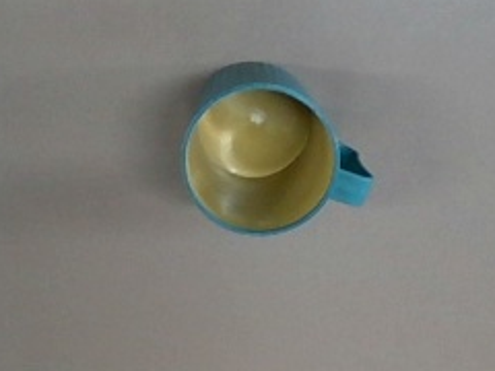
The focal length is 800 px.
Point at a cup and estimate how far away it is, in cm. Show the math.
Position in the image: (265, 157)
Opposite edges: (206, 90), (308, 217)
Apparent span = sqrt((308 - 206)^2 + (217 - 90)^2) = 163 px
Actual span ≈ 9.5 cm
Depth = focal length * actual span / apparent span = 800 * 9.5 / 163 = 46.6 cm
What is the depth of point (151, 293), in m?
0.55
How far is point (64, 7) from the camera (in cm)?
47.8
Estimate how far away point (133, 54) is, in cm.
48.9
